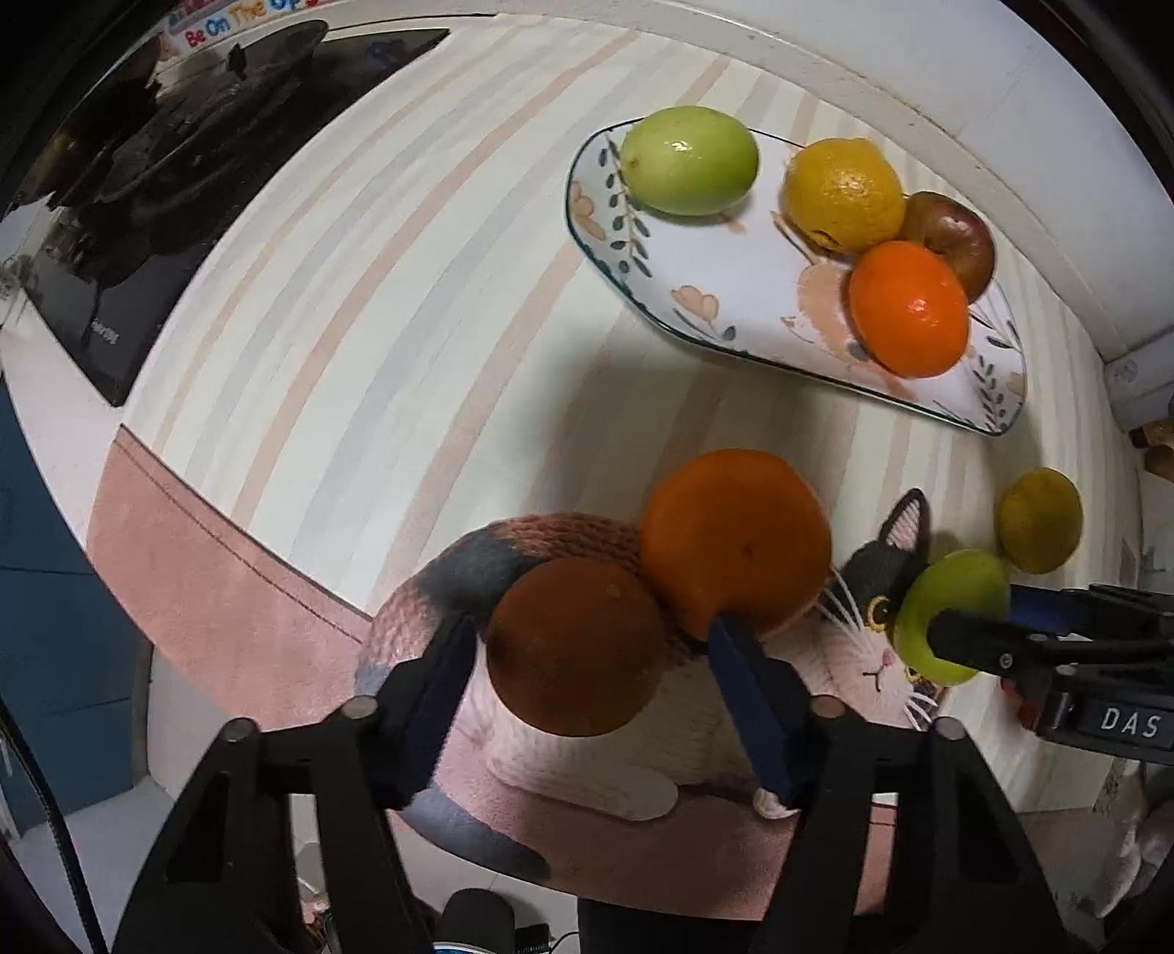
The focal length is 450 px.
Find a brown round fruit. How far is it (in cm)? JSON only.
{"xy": [577, 641], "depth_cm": 11.1}
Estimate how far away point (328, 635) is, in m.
0.151
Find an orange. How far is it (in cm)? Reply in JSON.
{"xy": [907, 303], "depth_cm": 13.5}
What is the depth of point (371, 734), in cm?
6.8
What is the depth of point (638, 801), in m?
0.149
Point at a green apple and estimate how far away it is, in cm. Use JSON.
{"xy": [687, 160], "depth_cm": 13.7}
